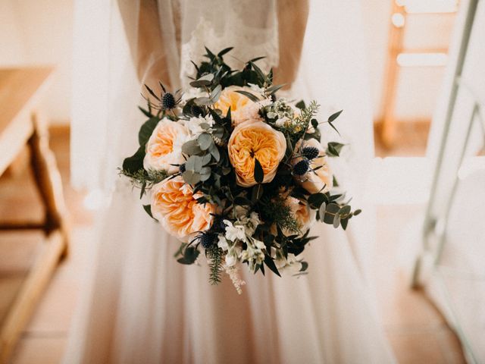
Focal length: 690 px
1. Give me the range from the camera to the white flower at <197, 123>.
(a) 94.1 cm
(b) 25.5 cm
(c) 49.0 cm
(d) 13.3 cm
(a) 94.1 cm
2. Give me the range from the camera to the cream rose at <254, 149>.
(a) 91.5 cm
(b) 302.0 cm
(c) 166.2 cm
(a) 91.5 cm
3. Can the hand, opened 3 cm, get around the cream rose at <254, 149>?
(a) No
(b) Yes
(a) No
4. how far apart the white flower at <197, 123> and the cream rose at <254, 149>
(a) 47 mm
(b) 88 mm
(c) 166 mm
(b) 88 mm
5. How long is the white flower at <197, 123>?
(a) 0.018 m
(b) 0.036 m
(b) 0.036 m
